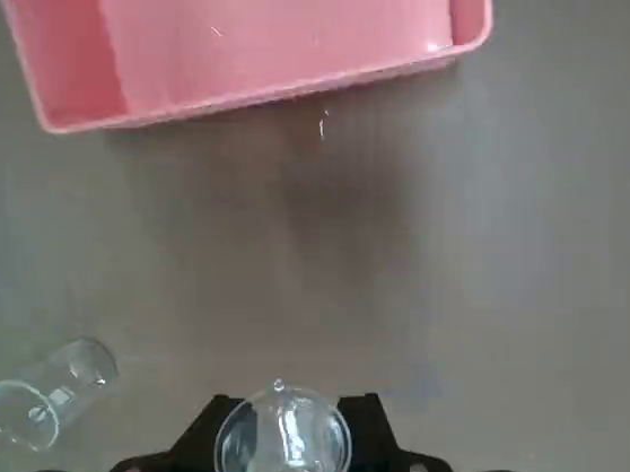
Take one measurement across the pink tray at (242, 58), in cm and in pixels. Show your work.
Actual span ≈ 31.1 cm
Edge pixels: (22, 66), (442, 66)
Apparent span = 442 − 22 = 420 px
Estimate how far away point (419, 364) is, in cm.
42.9
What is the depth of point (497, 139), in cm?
36.1
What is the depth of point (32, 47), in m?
0.316
